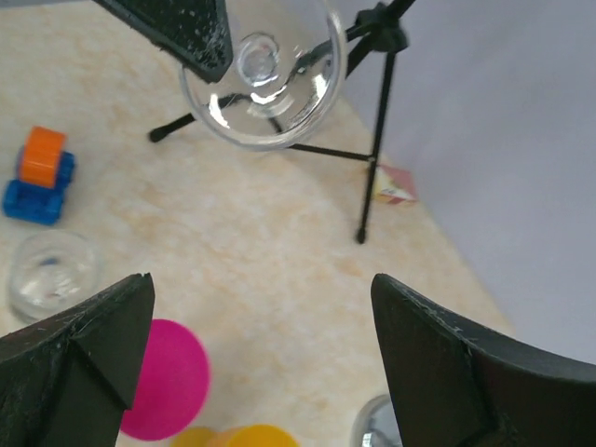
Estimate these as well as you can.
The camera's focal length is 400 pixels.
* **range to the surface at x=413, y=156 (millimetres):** 773
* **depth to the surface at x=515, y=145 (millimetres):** 652
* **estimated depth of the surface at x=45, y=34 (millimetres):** 530
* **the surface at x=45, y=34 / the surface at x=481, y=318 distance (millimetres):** 839
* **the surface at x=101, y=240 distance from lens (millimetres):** 460
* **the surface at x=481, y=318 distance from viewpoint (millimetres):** 753
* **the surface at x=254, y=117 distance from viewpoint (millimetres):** 168
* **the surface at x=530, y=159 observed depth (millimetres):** 648
